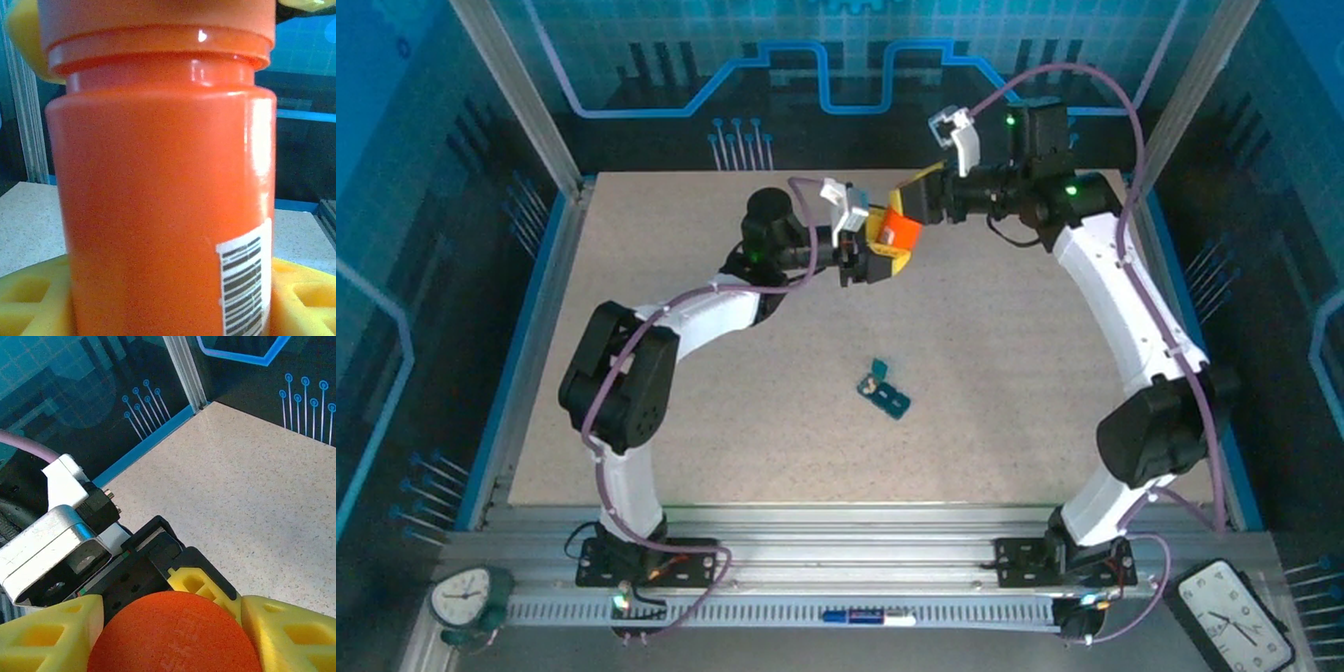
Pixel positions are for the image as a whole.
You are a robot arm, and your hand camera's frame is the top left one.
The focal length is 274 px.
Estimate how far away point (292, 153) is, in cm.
63.4
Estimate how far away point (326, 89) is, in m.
0.57
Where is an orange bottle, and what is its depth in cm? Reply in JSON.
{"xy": [158, 196], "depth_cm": 4.6}
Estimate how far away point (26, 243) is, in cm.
47.7
